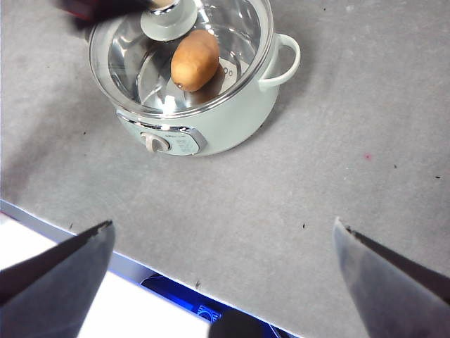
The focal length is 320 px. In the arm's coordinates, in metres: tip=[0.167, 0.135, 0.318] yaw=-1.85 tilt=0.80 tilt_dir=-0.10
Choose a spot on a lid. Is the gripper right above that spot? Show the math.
Lid: pixel (235, 29)
Going straight down, the gripper lands at: (268, 282)
Offset right in the picture: about -0.033 m
Offset up in the picture: about 0.350 m
Picture right, in the arm's axes = (cos(yaw), sin(yaw)) = (cos(-1.85), sin(-1.85)) = (-0.276, -0.961)
Picture up, in the arm's axes = (-sin(yaw), cos(yaw)) = (0.961, -0.276)
Move = offset right * picture right + offset up * picture up = -0.033 * (-0.276, -0.961) + 0.350 * (0.961, -0.276) = (0.345, -0.065) m
Target = tip + move = (0.167, 0.135) + (0.345, -0.065) = (0.512, 0.070) m
Length of the move = sqrt(0.345^2 + (-0.065)^2) = 0.351 m
Lined up (within 0.02 m)? 0.351 >= 0.02, so no
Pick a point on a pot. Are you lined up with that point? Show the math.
Pot: pixel (235, 115)
Going straight down, the gripper lands at: (268, 282)
Offset right in the picture: about -0.029 m
Offset up in the picture: about 0.188 m
Picture right, in the arm's axes = (cos(yaw), sin(yaw)) = (cos(-1.85), sin(-1.85)) = (-0.276, -0.961)
Picture up, in the arm's axes = (-sin(yaw), cos(yaw)) = (0.961, -0.276)
Move = offset right * picture right + offset up * picture up = -0.029 * (-0.276, -0.961) + 0.188 * (0.961, -0.276) = (0.189, -0.024) m
Target = tip + move = (0.167, 0.135) + (0.189, -0.024) = (0.356, 0.111) m
Length of the move = sqrt(0.189^2 + (-0.024)^2) = 0.191 m
Lined up (within 0.02 m)? 0.191 >= 0.02, so no
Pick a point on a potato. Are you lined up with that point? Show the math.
Potato: pixel (195, 60)
Going straight down, the gripper lands at: (268, 282)
Offset right in the picture: about -0.082 m
Offset up in the picture: about 0.270 m
Picture right, in the arm's axes = (cos(yaw), sin(yaw)) = (cos(-1.85), sin(-1.85)) = (-0.276, -0.961)
Picture up, in the arm's axes = (-sin(yaw), cos(yaw)) = (0.961, -0.276)
Move = offset right * picture right + offset up * picture up = -0.082 * (-0.276, -0.961) + 0.270 * (0.961, -0.276) = (0.282, 0.004) m
Target = tip + move = (0.167, 0.135) + (0.282, 0.004) = (0.449, 0.139) m
Length of the move = sqrt(0.282^2 + 0.004^2) = 0.282 m
Lined up (within 0.02 m)? 0.282 >= 0.02, so no
